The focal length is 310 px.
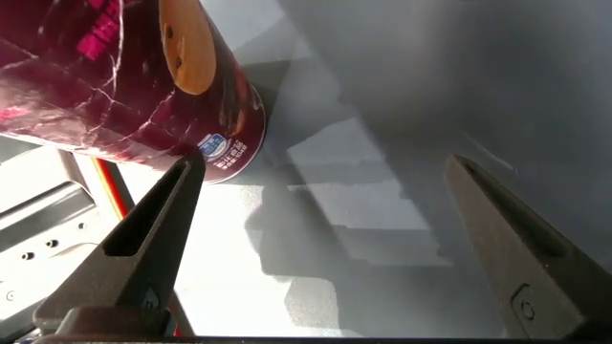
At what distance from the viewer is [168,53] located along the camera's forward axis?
8.3 cm

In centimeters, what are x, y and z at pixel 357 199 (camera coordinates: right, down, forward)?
(2.9, 1.6, 17.5)

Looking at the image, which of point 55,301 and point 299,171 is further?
point 299,171

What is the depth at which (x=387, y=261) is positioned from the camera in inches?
6.59

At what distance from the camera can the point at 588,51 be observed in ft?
0.56

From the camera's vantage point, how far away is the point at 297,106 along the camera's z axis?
0.19 metres

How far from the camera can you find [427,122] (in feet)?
0.58

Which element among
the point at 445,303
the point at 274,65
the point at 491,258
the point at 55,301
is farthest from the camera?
the point at 274,65

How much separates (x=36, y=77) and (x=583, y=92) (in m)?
0.23

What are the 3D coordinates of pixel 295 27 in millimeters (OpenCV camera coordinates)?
(-5, -90, 196)

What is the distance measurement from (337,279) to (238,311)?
0.06m

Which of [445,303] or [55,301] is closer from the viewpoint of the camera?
[55,301]

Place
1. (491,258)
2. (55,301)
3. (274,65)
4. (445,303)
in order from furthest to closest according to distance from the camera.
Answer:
(274,65) → (445,303) → (491,258) → (55,301)

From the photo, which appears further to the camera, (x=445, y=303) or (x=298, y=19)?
(x=298, y=19)

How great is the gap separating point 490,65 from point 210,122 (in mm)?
158

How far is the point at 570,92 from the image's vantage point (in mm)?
169

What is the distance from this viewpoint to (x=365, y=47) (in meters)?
0.19

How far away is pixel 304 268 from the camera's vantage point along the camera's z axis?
0.566 ft

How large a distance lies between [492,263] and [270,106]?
142 mm

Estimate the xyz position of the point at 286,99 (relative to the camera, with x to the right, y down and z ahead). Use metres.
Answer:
(-0.011, -0.043, 0.190)

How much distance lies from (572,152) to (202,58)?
187mm

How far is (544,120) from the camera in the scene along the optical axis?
16.8 centimetres

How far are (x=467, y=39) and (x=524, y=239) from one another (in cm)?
14.4
